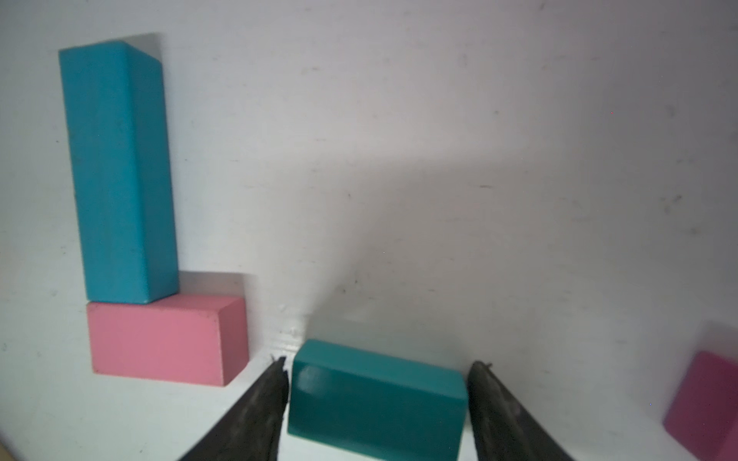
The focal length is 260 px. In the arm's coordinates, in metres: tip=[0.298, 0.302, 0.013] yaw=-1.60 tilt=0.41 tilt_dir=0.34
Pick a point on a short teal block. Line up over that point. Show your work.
Short teal block: at (378, 405)
Where the gripper would land: (381, 379)
Offset right in the picture ≈ -0.001 m
Offset up in the picture ≈ -0.002 m
Picture right, in the arm's axes = (cos(yaw), sin(yaw)) = (cos(-1.60), sin(-1.60)) = (-0.029, -1.000)
Picture up, in the arm's axes = (-sin(yaw), cos(yaw)) = (1.000, -0.029)
Move = offset right × picture right + offset up × picture up = -0.001 × (-0.029, -1.000) + (-0.002) × (1.000, -0.029) = (-0.002, 0.001) m
Target = tip + move = (0.298, 0.302) + (-0.002, 0.001) = (0.296, 0.303) m
Length of the move = √((-0.002)² + 0.001²) = 0.002 m
Already lined up (within 0.02 m)? 0.002 < 0.02, so yes
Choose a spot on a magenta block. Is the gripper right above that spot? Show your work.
Magenta block: at (180, 338)
Where the gripper would land: (381, 379)
Offset right in the picture ≈ -0.075 m
Offset up in the picture ≈ 0.013 m
Picture right, in the arm's axes = (cos(yaw), sin(yaw)) = (cos(-1.60), sin(-1.60)) = (-0.029, -1.000)
Picture up, in the arm's axes = (-sin(yaw), cos(yaw)) = (1.000, -0.029)
Move = offset right × picture right + offset up × picture up = -0.075 × (-0.029, -1.000) + 0.013 × (1.000, -0.029) = (0.015, 0.075) m
Target = tip + move = (0.298, 0.302) + (0.015, 0.075) = (0.313, 0.377) m
Length of the move = √(0.015² + 0.075²) = 0.076 m
Lined up (within 0.02 m)? 0.076 ≥ 0.02, so no
